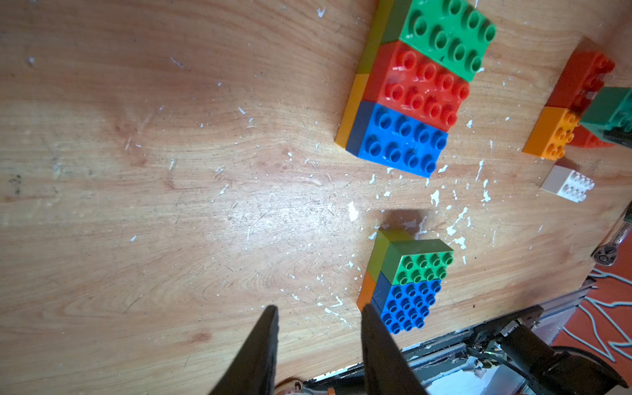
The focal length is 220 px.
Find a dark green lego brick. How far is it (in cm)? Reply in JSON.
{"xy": [418, 261], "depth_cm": 20.0}
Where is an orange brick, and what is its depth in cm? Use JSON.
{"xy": [551, 135], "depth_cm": 23.0}
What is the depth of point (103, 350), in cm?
17.5
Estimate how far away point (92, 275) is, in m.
0.151
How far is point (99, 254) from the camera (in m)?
0.147
